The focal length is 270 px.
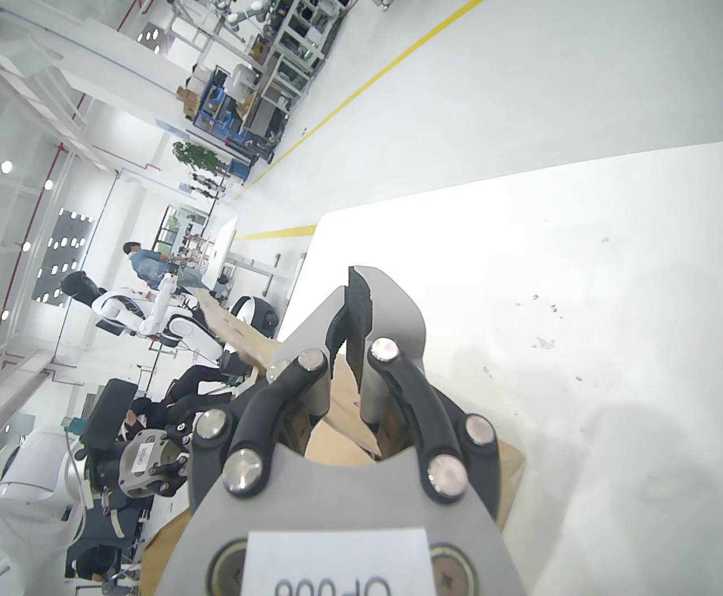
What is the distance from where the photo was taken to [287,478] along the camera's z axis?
5.7 cm

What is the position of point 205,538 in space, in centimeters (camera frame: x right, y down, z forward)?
(-2.7, 4.7, 4.7)

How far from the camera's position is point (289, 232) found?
2.92m

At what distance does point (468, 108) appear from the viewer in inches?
52.01

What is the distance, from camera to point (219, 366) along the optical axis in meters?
2.17

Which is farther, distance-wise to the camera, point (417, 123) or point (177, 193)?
point (177, 193)

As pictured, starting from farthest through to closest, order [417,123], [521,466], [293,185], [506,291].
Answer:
[293,185] → [417,123] → [506,291] → [521,466]

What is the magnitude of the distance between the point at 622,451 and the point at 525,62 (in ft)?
5.14

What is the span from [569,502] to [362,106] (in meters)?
2.85

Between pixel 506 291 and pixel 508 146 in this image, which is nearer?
pixel 506 291

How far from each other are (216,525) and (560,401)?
0.914 ft

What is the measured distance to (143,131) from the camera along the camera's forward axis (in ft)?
18.06

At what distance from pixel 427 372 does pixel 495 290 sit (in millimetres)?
130

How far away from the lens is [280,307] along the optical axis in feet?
8.23

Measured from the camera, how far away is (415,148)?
5.208 ft

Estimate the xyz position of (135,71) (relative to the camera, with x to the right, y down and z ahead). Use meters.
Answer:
(-3.457, -3.514, 4.066)

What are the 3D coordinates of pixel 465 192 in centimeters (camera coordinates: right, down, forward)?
(16.5, -13.6, 37.9)

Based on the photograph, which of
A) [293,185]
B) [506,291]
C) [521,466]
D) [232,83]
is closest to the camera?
[521,466]

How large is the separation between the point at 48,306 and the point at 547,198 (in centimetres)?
818.6

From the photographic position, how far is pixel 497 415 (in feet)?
0.86

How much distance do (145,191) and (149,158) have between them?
0.78 m

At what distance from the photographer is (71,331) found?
5.43 meters

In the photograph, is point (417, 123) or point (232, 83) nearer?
point (417, 123)
